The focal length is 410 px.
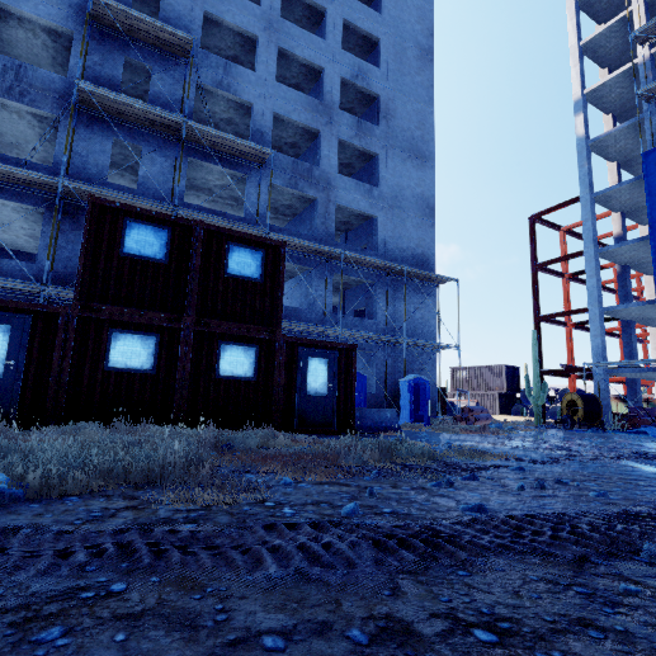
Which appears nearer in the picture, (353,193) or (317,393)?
(317,393)

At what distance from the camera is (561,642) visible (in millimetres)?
1553

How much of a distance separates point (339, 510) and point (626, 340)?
33176 millimetres

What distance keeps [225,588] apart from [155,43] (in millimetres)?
22521

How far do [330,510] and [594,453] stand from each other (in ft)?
29.9

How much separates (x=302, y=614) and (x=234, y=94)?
23013 millimetres

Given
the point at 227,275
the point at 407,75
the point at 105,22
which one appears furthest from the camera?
the point at 407,75

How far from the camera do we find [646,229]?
32.8 meters

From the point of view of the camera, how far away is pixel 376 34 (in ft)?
85.3

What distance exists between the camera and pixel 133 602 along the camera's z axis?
1.61 m

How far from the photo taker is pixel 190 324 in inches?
379

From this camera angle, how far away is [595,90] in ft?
98.5

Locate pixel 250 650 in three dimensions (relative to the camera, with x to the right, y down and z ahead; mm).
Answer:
(-267, 1098, 1358)

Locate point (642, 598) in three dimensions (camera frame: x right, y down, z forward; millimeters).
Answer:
(1483, 1281, 1994)

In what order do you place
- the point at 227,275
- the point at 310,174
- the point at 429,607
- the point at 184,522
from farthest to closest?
the point at 310,174
the point at 227,275
the point at 184,522
the point at 429,607

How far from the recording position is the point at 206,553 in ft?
6.94

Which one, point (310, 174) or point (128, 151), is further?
point (310, 174)

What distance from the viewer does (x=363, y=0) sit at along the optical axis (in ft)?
93.0

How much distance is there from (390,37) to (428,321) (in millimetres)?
18530

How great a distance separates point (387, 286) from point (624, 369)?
15.8 m

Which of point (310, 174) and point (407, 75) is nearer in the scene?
point (310, 174)

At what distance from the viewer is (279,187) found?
825 inches

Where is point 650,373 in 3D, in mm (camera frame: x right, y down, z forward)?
(19284, 2756, 25481)
